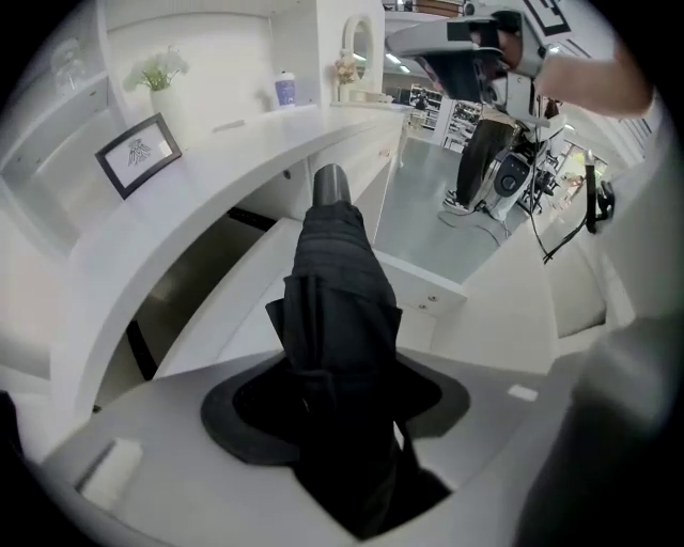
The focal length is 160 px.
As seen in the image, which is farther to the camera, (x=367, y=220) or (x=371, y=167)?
(x=367, y=220)

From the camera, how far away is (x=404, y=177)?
186.1 centimetres

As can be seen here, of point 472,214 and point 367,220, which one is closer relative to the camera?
point 367,220

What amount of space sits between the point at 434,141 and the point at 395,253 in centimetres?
372.3

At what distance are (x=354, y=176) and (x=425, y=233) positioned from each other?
52.53 inches

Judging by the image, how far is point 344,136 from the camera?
0.633 ft

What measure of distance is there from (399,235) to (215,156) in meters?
1.408

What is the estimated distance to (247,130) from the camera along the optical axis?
0.218 metres

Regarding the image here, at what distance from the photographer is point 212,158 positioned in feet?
0.472

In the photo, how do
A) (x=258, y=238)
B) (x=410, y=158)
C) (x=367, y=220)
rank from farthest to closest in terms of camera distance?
1. (x=410, y=158)
2. (x=367, y=220)
3. (x=258, y=238)

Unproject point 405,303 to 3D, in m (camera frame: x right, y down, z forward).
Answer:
(0.117, 0.057, 0.262)

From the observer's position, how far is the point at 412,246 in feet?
4.265

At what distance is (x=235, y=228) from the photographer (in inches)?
14.75

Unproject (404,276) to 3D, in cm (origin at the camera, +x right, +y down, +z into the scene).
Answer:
(9.2, 0.7, 21.3)

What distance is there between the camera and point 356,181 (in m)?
0.326

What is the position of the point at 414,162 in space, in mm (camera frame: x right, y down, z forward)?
(1205, -1708, 2126)

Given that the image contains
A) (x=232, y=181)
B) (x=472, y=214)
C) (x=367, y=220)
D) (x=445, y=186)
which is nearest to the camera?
(x=232, y=181)

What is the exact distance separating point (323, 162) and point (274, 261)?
179 mm

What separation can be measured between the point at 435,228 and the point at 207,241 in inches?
67.30

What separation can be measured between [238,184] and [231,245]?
0.435 metres

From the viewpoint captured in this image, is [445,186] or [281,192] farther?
[445,186]

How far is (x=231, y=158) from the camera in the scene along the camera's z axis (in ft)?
0.423

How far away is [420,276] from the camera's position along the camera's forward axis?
7.91 inches
